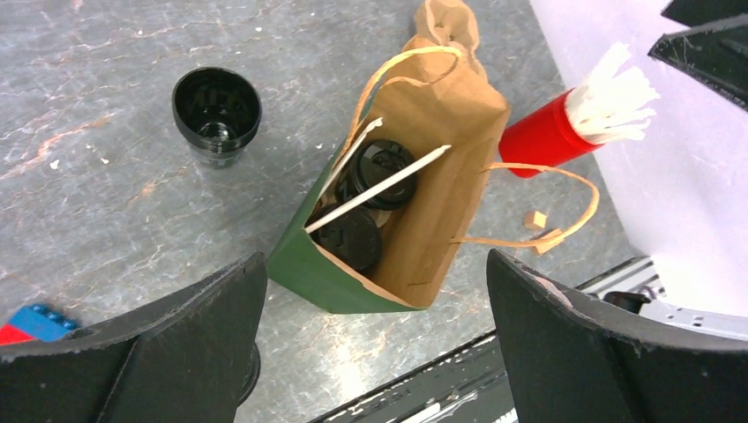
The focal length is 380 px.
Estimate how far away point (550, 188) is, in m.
0.746
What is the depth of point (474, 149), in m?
0.376
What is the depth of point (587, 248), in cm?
74.6
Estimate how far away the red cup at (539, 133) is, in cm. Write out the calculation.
Actual size ≈ 9.8 cm
Opposite edges: (529, 115), (558, 164)
Size in the image = √((558 - 529)² + (164 - 115)²) = 57 px
Distance from the camera = focal length · actual size / size in the image = 380 · 9.8 / 57 = 65.3 cm
